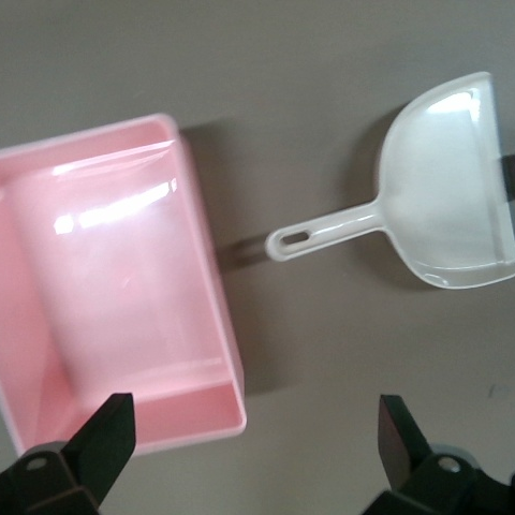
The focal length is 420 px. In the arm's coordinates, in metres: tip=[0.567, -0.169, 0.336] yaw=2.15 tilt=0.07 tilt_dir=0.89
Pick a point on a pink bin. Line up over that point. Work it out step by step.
Pink bin: pixel (208, 279)
Going straight down, the gripper lands at: (268, 271)
Offset right in the image ≈ -0.056 m
Offset up in the image ≈ 0.010 m
Image right, in the arm's axes = (cos(yaw), sin(yaw)) = (cos(2.15), sin(2.15)) = (-0.547, 0.837)
Image up, in the arm's axes = (-sin(yaw), cos(yaw)) = (-0.837, -0.547)
Move = offset right · image right + offset up · image up = -0.056 · (-0.547, 0.837) + 0.010 · (-0.837, -0.547) = (0.022, -0.052) m
New position = tip + move = (0.567, -0.169) + (0.022, -0.052) = (0.589, -0.221) m
Length of the move = √(0.022² + (-0.052)²) = 0.056 m
Lined up already (within 0.02 m)? 0.056 ≥ 0.02, so no
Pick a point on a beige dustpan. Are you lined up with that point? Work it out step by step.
Beige dustpan: pixel (452, 184)
Going straight down, the gripper lands at: (268, 271)
Offset right in the image ≈ 0.217 m
Offset up in the image ≈ 0.100 m
Image right, in the arm's axes = (cos(yaw), sin(yaw)) = (cos(2.15), sin(2.15)) = (-0.547, 0.837)
Image up, in the arm's axes = (-sin(yaw), cos(yaw)) = (-0.837, -0.547)
Move = offset right · image right + offset up · image up = 0.217 · (-0.547, 0.837) + 0.100 · (-0.837, -0.547) = (-0.202, 0.127) m
New position = tip + move = (0.567, -0.169) + (-0.202, 0.127) = (0.365, -0.042) m
Length of the move = √((-0.202)² + 0.127²) = 0.239 m
Lined up (within 0.02 m)? 0.239 ≥ 0.02, so no
